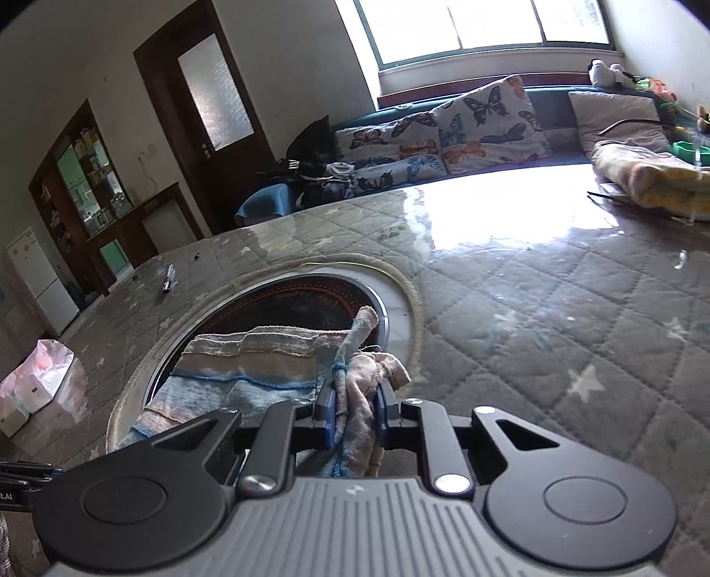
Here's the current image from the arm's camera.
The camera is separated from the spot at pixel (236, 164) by 235 centimeters.
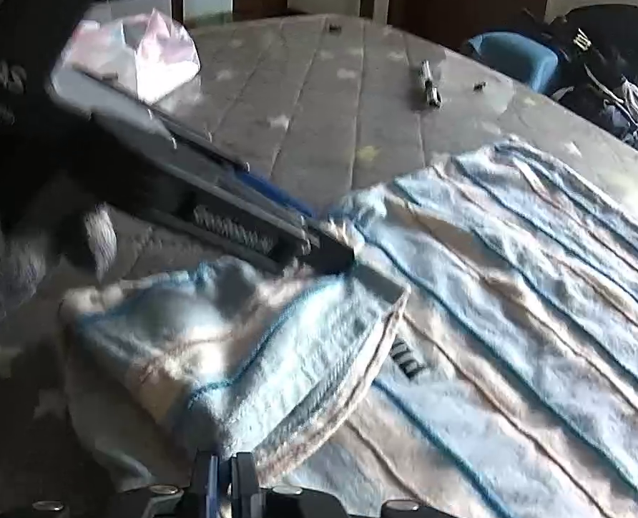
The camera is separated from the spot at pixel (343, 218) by 30 centimeters.
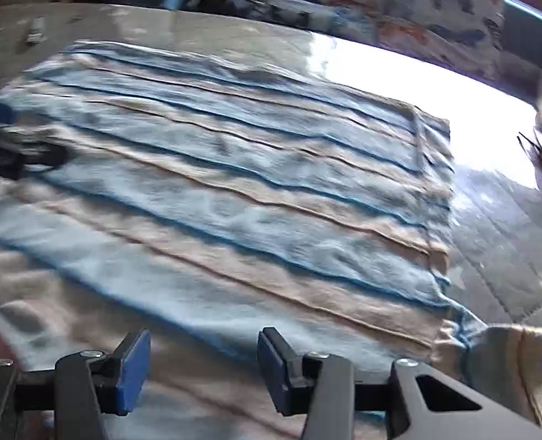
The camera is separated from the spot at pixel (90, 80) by 37 centimeters.
